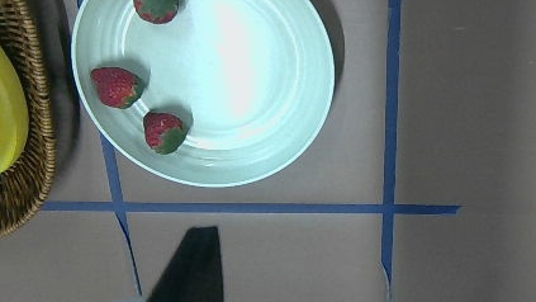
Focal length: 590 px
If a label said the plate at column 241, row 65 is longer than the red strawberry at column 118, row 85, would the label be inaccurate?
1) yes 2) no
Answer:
2
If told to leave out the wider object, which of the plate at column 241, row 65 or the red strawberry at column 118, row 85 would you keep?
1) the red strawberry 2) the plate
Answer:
1
